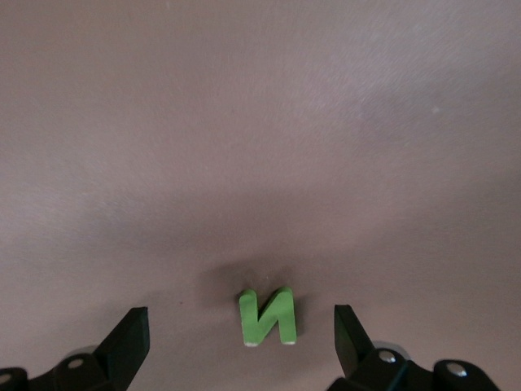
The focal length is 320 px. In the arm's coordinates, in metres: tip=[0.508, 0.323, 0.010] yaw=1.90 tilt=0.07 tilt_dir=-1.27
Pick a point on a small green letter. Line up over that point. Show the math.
Small green letter: pixel (279, 309)
Where the gripper would land: (243, 304)
Offset right in the image ~ 0.019 m
Offset up in the image ~ -0.002 m
Image right, in the arm's axes = (cos(yaw), sin(yaw)) = (cos(1.90), sin(1.90)) = (-0.323, 0.946)
Image up, in the arm's axes = (-sin(yaw), cos(yaw)) = (-0.946, -0.323)
Move = offset right * image right + offset up * image up = 0.019 * (-0.323, 0.946) + (-0.002) * (-0.946, -0.323) = (-0.004, 0.019) m
Goal = tip + move = (0.508, 0.323) + (-0.004, 0.019) = (0.504, 0.342) m
Distance to move = sqrt((-0.004)**2 + 0.019**2) = 0.019 m
Lined up to begin with (within 0.02 m)? 0.019 < 0.02, so yes
